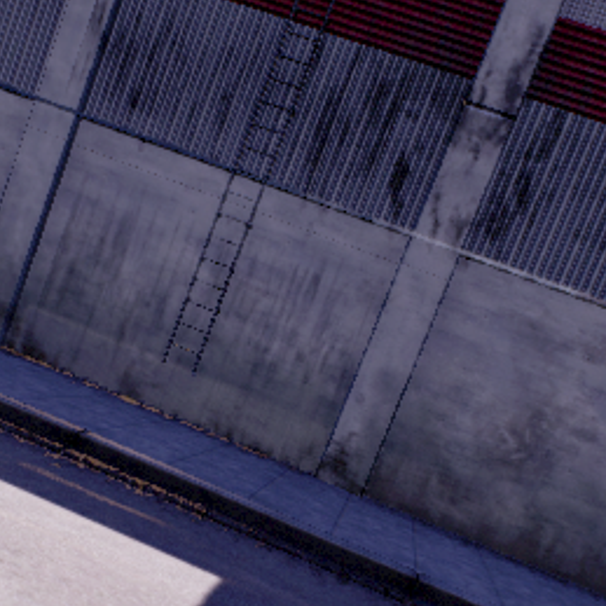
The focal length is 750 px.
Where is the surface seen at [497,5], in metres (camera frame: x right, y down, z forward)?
(3.50, -5.22, 14.83)

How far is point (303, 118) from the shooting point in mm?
15092

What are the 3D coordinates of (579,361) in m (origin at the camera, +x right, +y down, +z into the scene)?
(5.03, 1.17, 13.88)

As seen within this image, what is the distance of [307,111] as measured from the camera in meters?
15.1

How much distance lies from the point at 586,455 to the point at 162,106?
1052cm

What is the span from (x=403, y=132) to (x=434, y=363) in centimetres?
437

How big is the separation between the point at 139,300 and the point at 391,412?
5.51 meters

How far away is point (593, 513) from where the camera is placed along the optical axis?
1352cm

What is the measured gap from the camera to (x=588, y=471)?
13.6 m

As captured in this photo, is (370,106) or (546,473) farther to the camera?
(370,106)

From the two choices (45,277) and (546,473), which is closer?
(546,473)

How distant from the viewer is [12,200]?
611 inches

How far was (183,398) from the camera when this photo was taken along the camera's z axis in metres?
14.8

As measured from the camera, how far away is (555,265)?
46.4 ft

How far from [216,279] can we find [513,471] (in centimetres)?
678

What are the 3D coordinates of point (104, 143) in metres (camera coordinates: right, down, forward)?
(-4.01, -3.04, 15.59)

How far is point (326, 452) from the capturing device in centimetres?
1408

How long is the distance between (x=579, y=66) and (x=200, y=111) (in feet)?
23.1

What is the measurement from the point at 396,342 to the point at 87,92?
790 cm

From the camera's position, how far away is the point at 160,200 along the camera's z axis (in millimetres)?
15303

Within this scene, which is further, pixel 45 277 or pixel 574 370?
pixel 45 277
